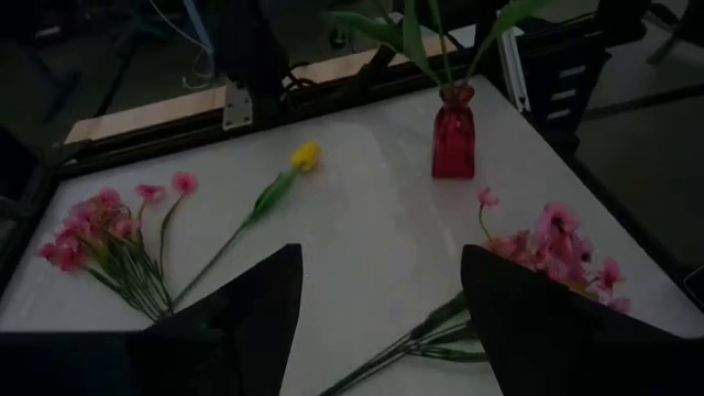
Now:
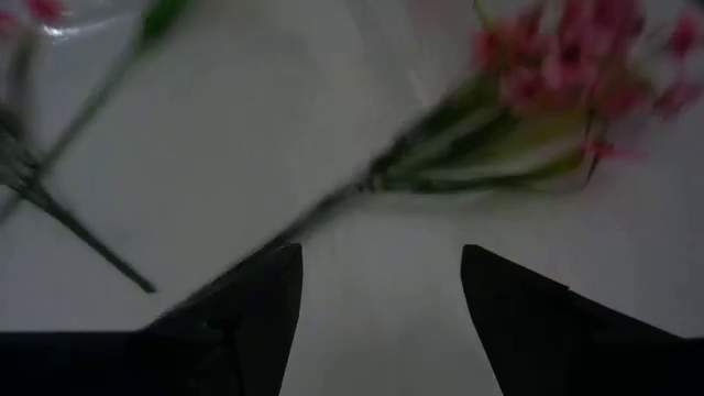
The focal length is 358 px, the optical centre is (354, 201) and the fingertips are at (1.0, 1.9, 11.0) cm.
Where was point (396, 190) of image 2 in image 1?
[430, 356]
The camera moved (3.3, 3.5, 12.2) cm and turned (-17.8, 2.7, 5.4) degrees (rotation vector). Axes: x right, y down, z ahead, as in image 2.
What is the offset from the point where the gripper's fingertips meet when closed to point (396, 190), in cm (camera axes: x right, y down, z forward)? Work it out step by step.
Match in image 1: (430, 356)
Lens distortion: small
With the camera's turn undone = (430, 356) rotated by (17.8, -2.7, -5.4) degrees = (415, 229)
Disparity in y = 229 - 190 = 39 px
Pixels from centre = 229 - 201 = 28 px
Depth = (focal length · move down - pixels from centre · move ahead) / disparity = (358 · 3.5 - 28 · 12.2) / 39 = (1253 - 341.6) / 39 = 911.4 / 39 = 23.4 cm
Right of the camera = (x - centre x) · depth / focal length = (396 - 354) · 23.4 / 358 = 2.7 cm
Down from the camera = (y - centre y) · depth / focal length = (190 - 201) · 23.4 / 358 = -0.7 cm
From the fingertips = (right, down, depth) - fingertips = (2.7, -0.7, 23.4) - (1.0, 1.9, 11.0) = (1.7, -2.6, 12.4) cm
Between the fingers? no
